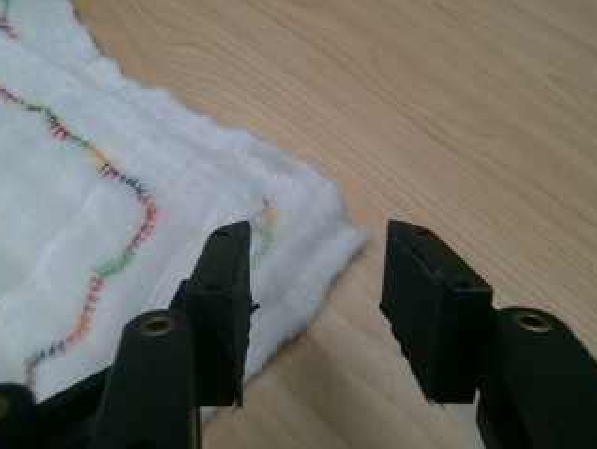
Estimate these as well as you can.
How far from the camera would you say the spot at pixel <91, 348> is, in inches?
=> 5.0 inches
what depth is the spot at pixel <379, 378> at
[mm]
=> 131 millimetres
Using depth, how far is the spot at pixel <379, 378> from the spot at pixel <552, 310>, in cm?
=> 7.0 centimetres
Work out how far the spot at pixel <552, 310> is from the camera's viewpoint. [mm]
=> 149 millimetres
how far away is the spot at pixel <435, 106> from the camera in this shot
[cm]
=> 19.7 centimetres
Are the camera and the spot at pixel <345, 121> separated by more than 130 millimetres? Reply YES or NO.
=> YES
